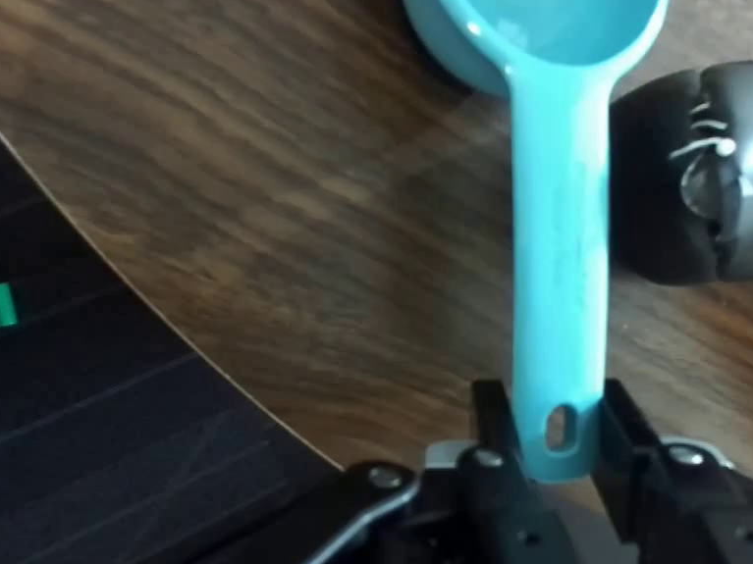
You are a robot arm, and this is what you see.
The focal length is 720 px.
Input: In the real world, how wide is the handle located at (559, 99) in m? Digits only.
Output: 0.019
Input: Distance from the handle located at (559, 99) to the turquoise plastic scoop located at (537, 37) in m? Digits only.
Output: 0.024
Input: Okay, and how long is the handle located at (559, 99) in m? Digits only.
Output: 0.085
